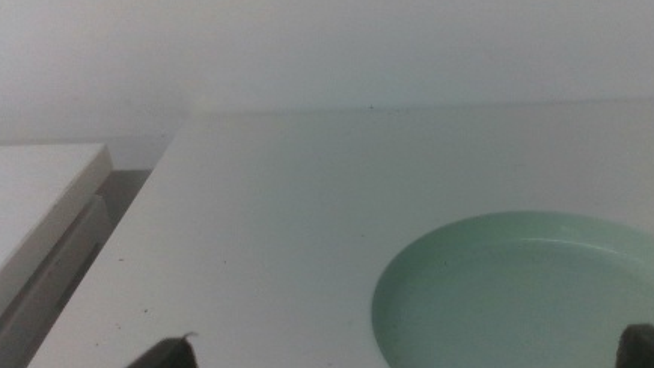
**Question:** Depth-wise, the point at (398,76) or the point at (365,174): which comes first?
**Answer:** point at (365,174)

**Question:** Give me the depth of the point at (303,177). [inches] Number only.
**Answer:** 21.1

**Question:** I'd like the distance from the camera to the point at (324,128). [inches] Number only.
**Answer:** 24.0

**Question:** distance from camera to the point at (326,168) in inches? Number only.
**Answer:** 21.5

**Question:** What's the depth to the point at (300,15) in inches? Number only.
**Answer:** 23.4

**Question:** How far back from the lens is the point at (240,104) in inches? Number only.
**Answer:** 25.3

